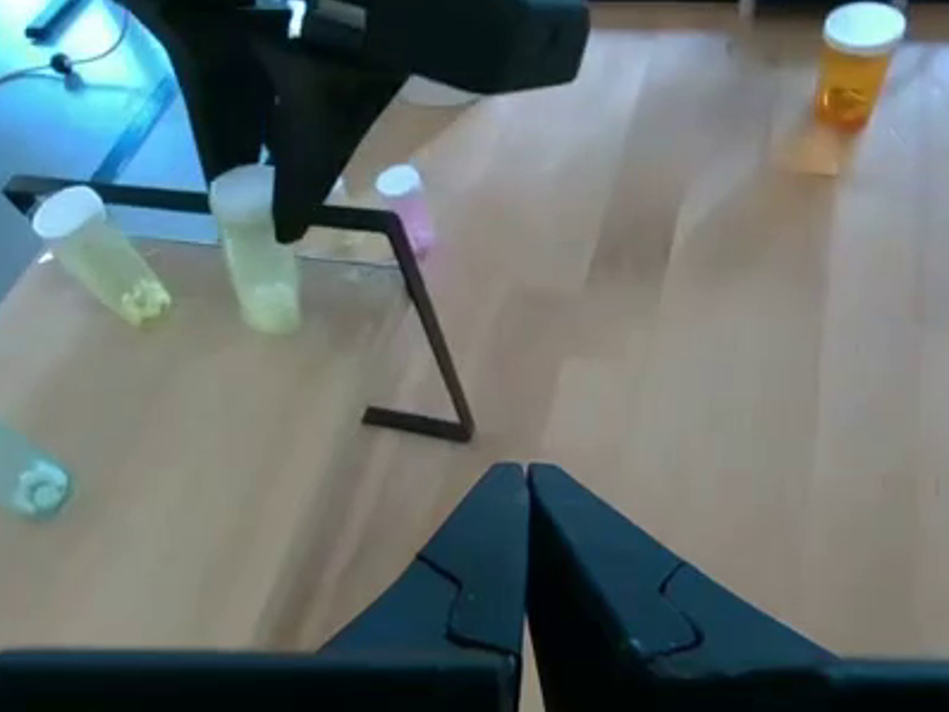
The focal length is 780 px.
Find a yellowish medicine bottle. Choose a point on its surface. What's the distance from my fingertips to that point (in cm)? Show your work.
Where the fingertips would meet: pixel (526, 505), depth ≈ 11.0 cm
Yellowish medicine bottle: pixel (864, 25), depth ≈ 47.7 cm
Forward = object depth − fingertip depth = 47.7 − 11.0 = 36.7 cm
Right of the fingertips ≈ 24.5 cm
Down from the fingertips ≈ -23.4 cm
Straight-line distance = √(forward² + right² + down²) = √(36.7² + 24.5² + (-23.4)²) = 49.9 cm
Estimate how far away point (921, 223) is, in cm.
46.8
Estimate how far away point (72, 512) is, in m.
0.292
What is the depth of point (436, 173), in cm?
57.7
